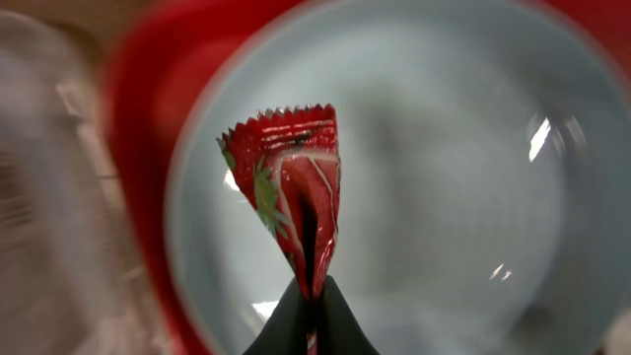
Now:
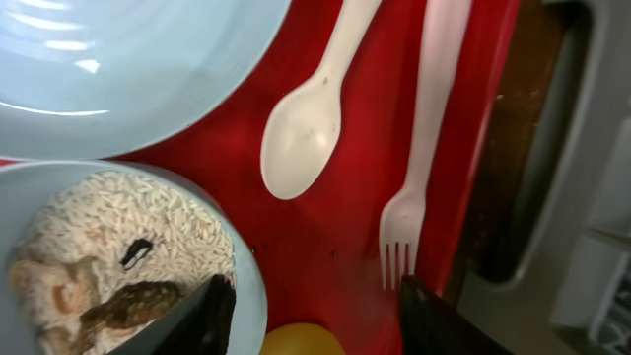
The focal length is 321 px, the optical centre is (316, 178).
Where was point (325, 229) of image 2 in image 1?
out of view
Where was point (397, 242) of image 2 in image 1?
out of view
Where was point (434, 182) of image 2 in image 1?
out of view
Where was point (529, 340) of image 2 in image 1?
out of view
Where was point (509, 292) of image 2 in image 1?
out of view
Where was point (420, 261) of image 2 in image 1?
out of view
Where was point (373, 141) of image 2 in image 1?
out of view
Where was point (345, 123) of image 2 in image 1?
out of view
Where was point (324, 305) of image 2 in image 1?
out of view
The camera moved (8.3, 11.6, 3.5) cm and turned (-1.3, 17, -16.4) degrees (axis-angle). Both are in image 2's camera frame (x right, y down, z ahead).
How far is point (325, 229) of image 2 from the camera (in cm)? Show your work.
Same point in image 1: out of view, so can't triangulate
Depth by eye ≈ 16.2 cm
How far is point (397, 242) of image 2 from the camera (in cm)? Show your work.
Same point in image 1: out of view, so can't triangulate
Depth by eye ≈ 16.7 cm
